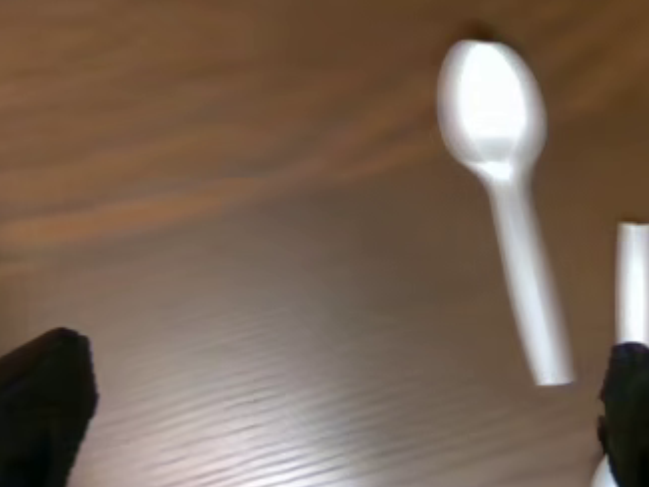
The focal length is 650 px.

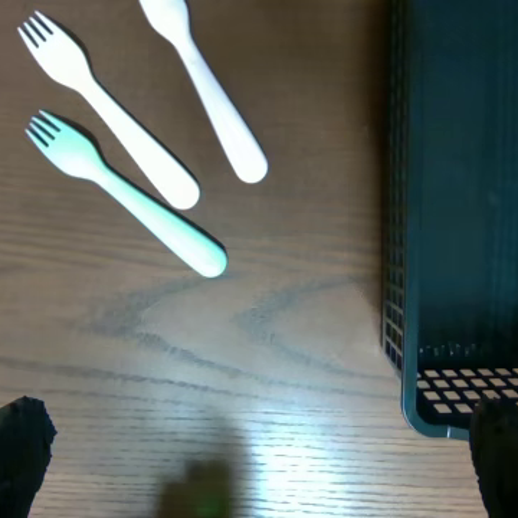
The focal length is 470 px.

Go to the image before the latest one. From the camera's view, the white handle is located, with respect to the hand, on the right.
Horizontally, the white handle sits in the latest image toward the left.
